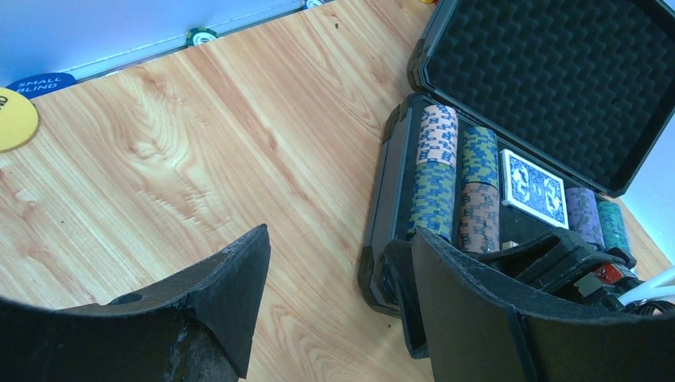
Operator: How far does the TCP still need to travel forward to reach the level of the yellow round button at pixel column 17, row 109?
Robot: 4.1 inches
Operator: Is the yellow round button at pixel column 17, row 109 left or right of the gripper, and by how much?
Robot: left by 8.5 inches
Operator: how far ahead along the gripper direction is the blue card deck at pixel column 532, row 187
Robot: 6.0 inches
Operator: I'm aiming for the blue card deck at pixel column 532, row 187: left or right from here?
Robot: right
